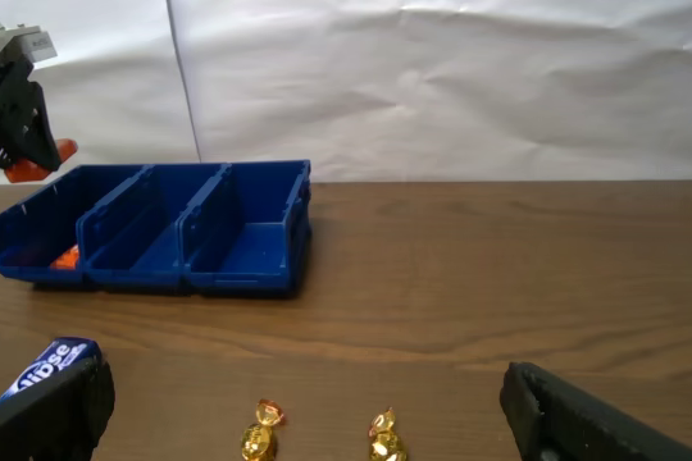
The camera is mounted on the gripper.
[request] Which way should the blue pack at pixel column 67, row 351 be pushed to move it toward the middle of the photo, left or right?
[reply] right
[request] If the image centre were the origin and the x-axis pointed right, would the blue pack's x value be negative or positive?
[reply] negative
